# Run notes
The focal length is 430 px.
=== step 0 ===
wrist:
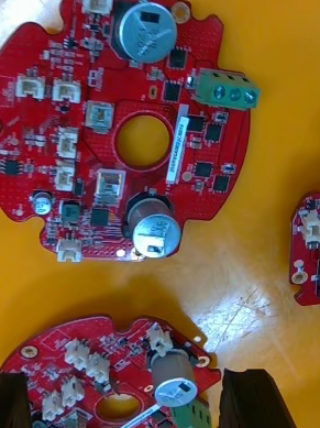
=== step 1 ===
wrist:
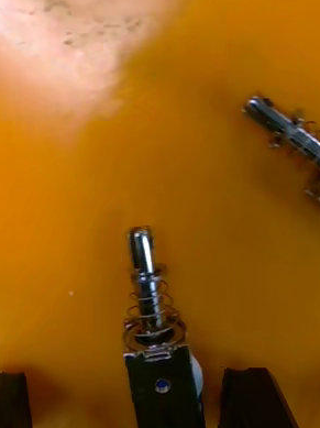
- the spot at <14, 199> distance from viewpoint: 95 mm
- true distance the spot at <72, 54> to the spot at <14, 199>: 34 mm
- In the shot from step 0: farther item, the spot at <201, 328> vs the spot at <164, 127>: the spot at <201, 328>
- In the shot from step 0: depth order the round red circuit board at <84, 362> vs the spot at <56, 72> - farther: the round red circuit board at <84, 362>
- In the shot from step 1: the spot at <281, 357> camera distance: 106 mm
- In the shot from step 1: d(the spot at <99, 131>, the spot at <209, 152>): 24 mm
